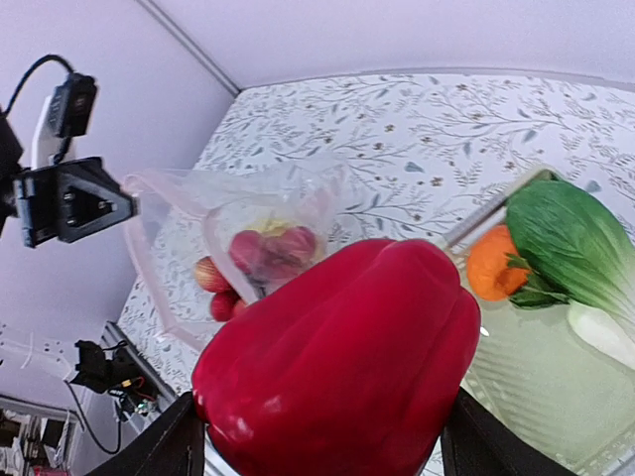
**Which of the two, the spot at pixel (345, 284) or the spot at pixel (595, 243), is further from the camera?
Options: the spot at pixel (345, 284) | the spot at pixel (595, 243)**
the spot at pixel (595, 243)

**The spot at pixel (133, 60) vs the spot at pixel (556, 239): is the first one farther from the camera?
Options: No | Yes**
Yes

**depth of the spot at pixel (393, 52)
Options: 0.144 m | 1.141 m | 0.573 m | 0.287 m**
0.573 m

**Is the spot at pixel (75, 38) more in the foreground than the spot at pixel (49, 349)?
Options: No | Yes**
No

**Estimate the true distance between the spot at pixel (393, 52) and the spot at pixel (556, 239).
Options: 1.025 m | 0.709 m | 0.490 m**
0.490 m

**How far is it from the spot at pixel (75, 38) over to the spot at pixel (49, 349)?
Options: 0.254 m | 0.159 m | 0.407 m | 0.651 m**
0.651 m

